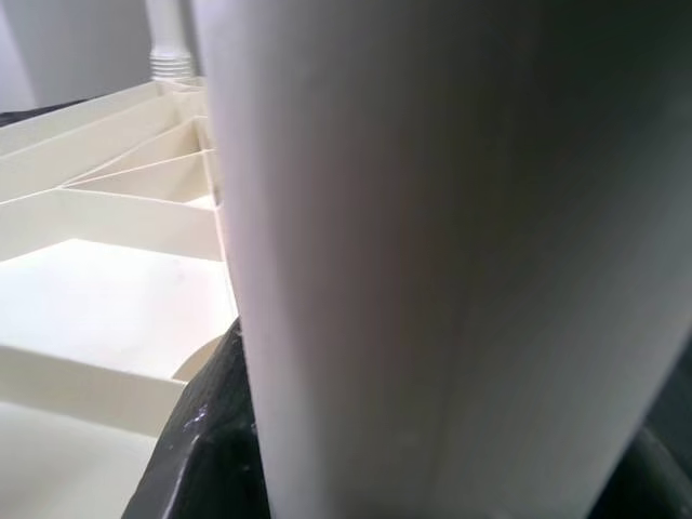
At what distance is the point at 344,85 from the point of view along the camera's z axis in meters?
0.04

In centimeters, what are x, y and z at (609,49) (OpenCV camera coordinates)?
(2.4, -1.9, 4.0)

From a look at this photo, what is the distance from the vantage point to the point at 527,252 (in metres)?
0.05

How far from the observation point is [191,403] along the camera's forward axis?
0.06 metres

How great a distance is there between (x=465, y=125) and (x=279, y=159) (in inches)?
0.81

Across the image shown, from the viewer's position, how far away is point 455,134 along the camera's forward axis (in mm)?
43

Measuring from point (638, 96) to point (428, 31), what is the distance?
2.1cm

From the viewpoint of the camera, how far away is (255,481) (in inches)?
2.39

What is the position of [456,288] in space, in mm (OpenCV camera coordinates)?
(13, 4, 49)

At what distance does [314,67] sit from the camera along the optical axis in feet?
0.14

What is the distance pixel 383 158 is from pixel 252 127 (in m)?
0.02

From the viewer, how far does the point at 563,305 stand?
50mm

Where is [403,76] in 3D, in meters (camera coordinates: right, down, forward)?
(0.006, -0.017, 0.043)

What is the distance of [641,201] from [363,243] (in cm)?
3.0

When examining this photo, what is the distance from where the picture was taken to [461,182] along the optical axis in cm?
4.5

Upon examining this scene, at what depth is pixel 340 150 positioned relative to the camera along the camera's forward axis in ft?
0.15
